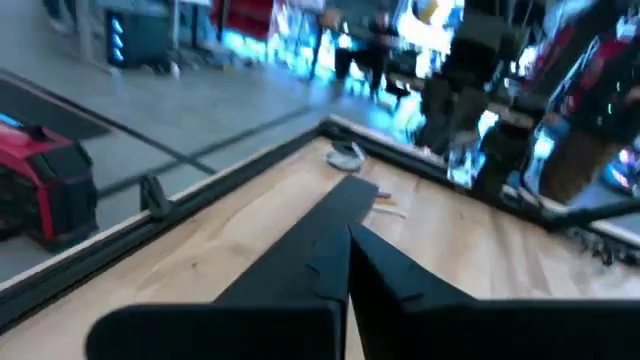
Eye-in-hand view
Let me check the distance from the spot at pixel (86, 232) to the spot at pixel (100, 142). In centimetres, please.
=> 83.2 cm.
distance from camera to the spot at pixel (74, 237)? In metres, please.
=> 1.218 m.
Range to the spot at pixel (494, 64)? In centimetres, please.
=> 35.2 cm.
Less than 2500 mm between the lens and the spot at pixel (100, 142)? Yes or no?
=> Yes.
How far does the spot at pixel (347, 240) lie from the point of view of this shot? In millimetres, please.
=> 89 mm.
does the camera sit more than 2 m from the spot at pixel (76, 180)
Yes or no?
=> No.
